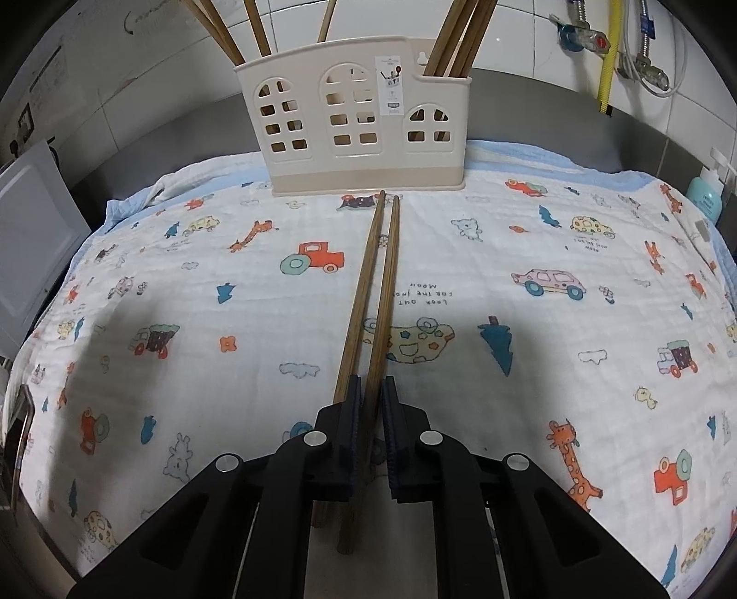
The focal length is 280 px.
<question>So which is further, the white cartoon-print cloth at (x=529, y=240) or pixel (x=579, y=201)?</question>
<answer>Probably pixel (x=579, y=201).</answer>
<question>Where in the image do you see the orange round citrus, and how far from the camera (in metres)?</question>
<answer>I can't see the orange round citrus here.</answer>
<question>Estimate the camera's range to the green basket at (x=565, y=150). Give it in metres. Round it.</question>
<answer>I don't see a green basket.</answer>
